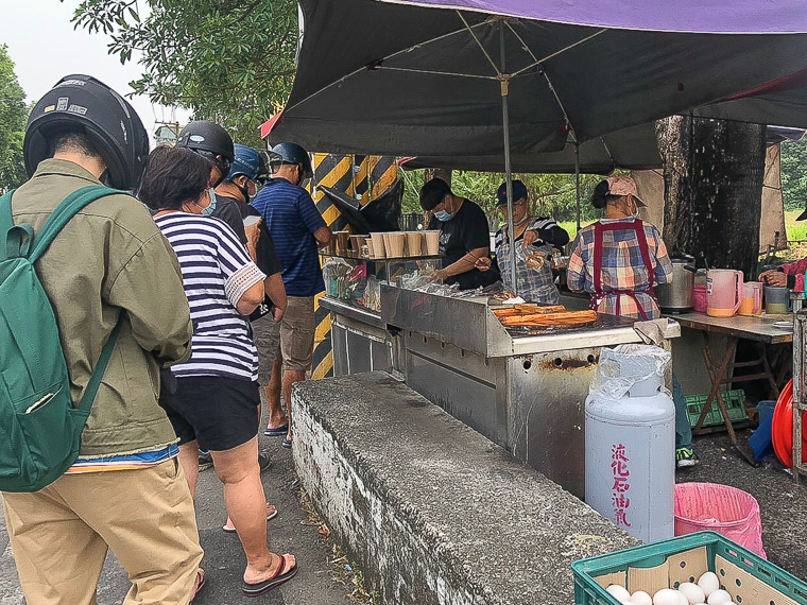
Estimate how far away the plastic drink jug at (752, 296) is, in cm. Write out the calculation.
Opposite edges: (751, 281), (751, 315)
Physical size: about 23.0 cm
Size in the image = 315 - 281 = 34 px
Focal length: about 700 px
Depth = focal length * physical size / size in the image = 700 * 23.0 / 34 = 473.5 cm
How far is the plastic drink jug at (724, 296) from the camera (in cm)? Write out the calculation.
Opposite edges: (724, 269), (724, 317)
Physical size: about 31.6 cm
Size in the image = 317 - 269 = 48 px
Depth = focal length * physical size / size in the image = 700 * 31.6 / 48 = 460.8 cm
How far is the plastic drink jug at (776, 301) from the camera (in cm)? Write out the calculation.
Opposite edges: (776, 286), (776, 314)
Physical size: about 18.6 cm
Size in the image = 314 - 286 = 28 px
Depth = focal length * physical size / size in the image = 700 * 18.6 / 28 = 465.0 cm
